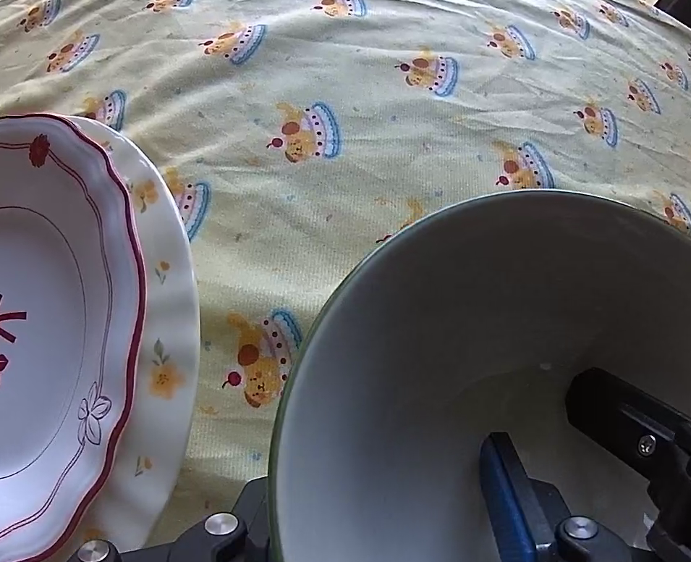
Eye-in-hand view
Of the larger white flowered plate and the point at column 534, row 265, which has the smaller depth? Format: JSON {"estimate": "point at column 534, row 265"}
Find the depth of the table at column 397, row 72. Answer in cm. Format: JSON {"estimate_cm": 23.8}
